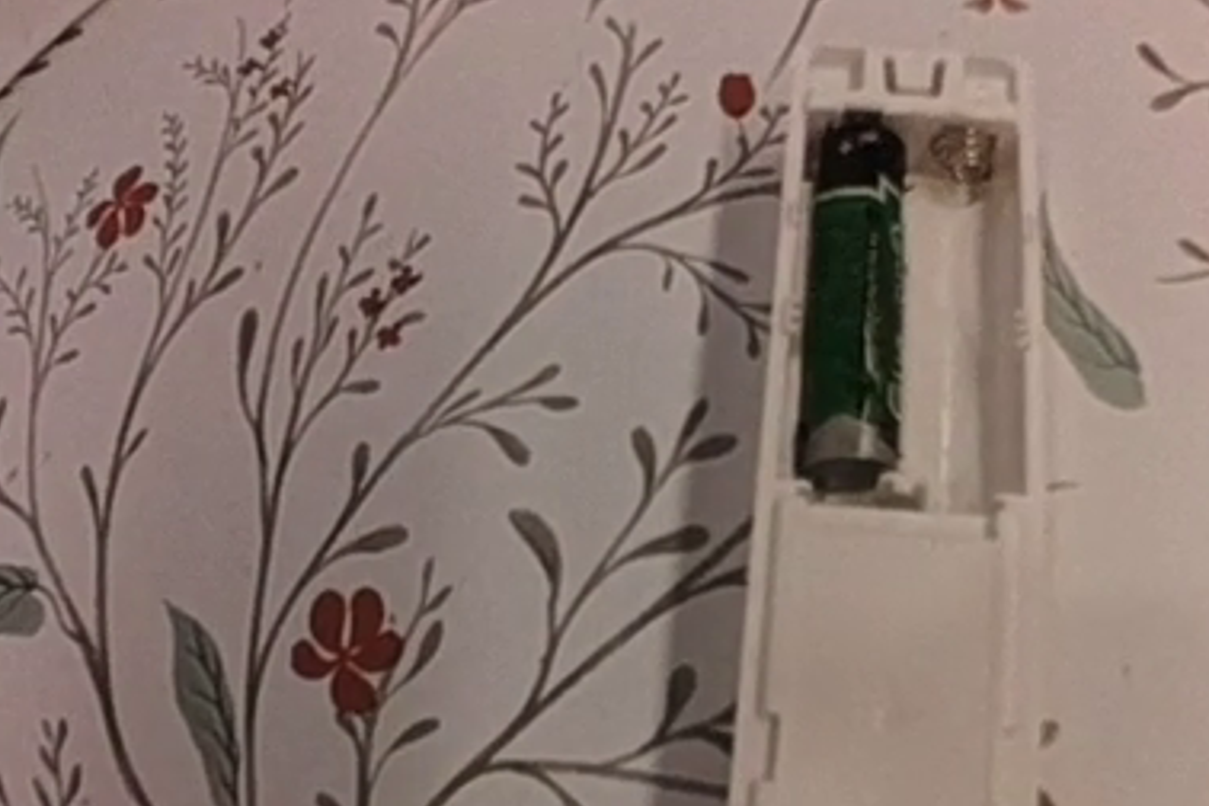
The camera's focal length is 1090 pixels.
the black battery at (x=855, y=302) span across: 0.4 in
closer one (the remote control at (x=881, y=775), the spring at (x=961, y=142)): The remote control
